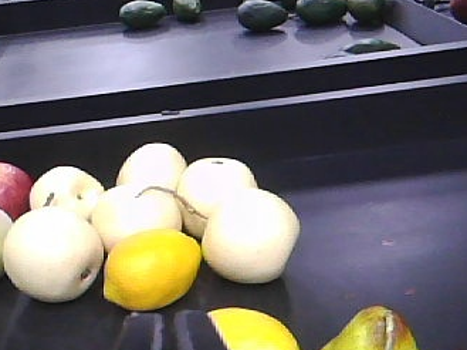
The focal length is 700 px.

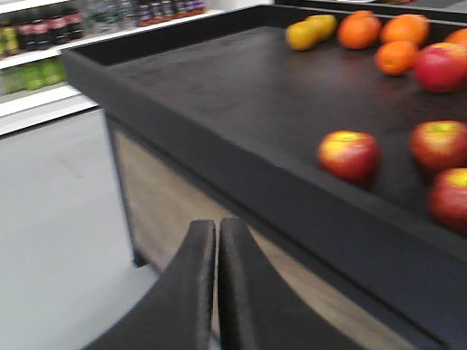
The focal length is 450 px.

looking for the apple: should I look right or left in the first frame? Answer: left
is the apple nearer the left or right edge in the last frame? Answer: right
